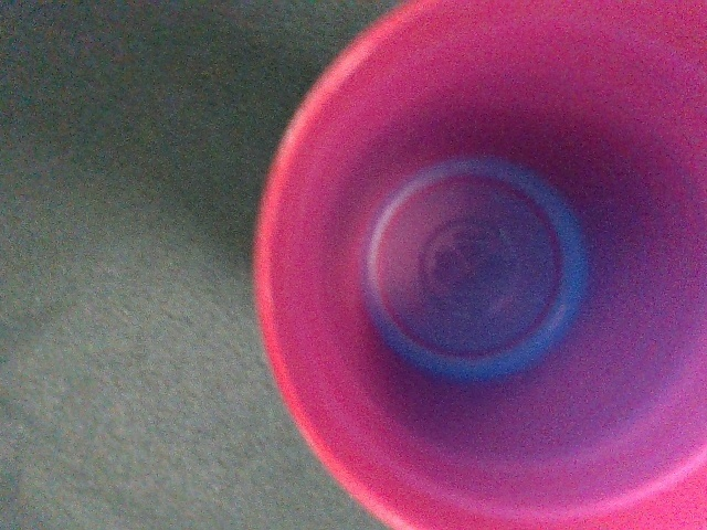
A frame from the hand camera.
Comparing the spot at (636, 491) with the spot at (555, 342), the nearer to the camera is the spot at (636, 491).
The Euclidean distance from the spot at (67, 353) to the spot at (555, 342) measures 13.9 cm.
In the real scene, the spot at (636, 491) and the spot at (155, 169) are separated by 15.4 cm, point to point.
